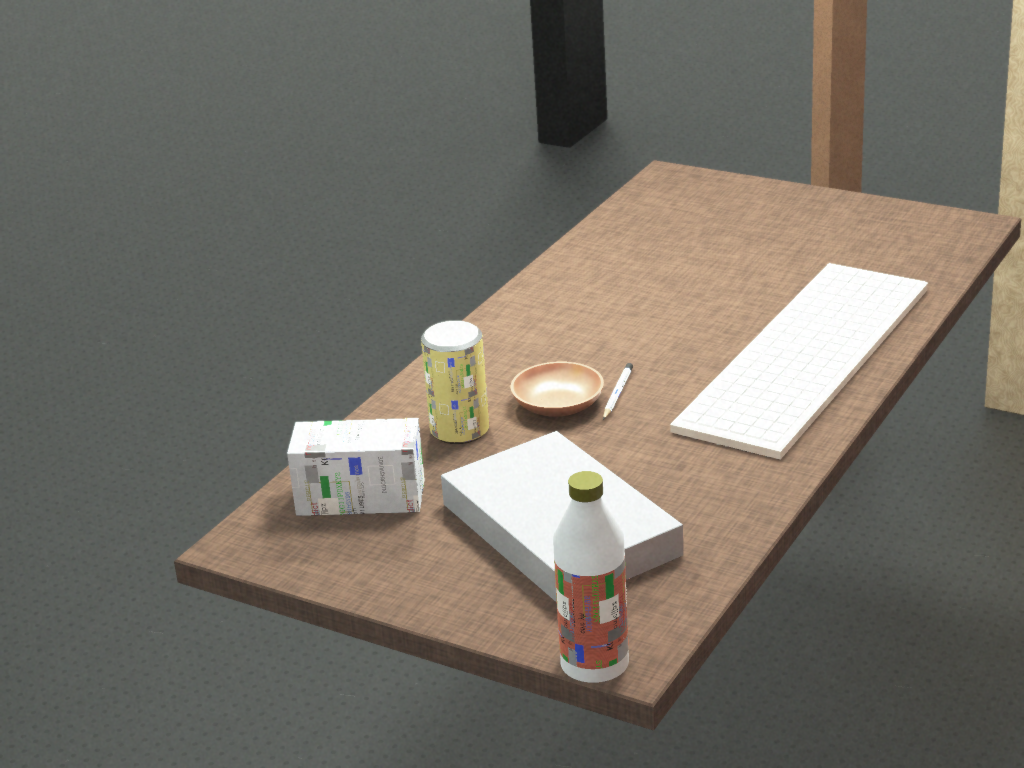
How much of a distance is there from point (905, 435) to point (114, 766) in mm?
1569

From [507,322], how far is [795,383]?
39.0cm

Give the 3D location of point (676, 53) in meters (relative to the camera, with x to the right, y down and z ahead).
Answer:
(0.471, -0.947, 5.386)

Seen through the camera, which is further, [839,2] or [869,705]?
[839,2]

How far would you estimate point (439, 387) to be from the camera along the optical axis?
2.023 meters

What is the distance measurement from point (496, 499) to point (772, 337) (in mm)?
472

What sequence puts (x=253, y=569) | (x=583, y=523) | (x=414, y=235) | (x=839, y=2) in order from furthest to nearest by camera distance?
(x=414, y=235), (x=839, y=2), (x=253, y=569), (x=583, y=523)

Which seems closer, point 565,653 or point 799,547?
point 565,653

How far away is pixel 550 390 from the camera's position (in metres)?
2.141

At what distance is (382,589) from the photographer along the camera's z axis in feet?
6.003

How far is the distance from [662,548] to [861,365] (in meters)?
0.448

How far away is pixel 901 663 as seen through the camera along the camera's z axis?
9.586ft

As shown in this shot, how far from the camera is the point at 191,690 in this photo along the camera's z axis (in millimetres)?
2974

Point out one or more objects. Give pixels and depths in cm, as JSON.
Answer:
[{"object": "box", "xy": [356, 467], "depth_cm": 192.0}]

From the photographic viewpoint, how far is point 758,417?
6.683 ft

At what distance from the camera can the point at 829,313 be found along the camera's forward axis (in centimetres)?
223.4

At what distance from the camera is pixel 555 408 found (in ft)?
6.767

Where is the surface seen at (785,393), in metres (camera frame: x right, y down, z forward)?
(0.302, 0.010, 2.076)
